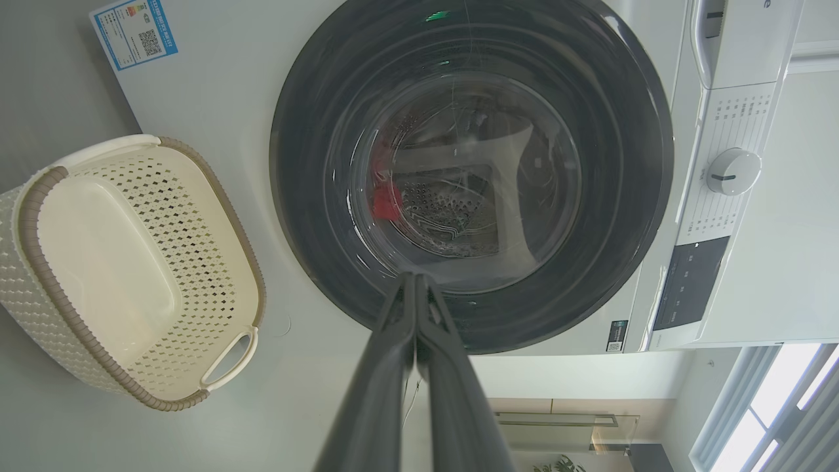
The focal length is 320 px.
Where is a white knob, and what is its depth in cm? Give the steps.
Pixel: (732, 170)
Edges: (725, 194), (740, 148)
Span in pixels = sqrt((740 - 725)**2 + (194 - 148)**2) = 48 px
Real span ~ 5.0 cm
Distance from the camera = focal length * real span / span in pixels = 320 * 5.0 / 48 = 33.3 cm
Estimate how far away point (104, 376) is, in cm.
29.9
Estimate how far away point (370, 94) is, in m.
0.367
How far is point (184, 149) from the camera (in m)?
0.356
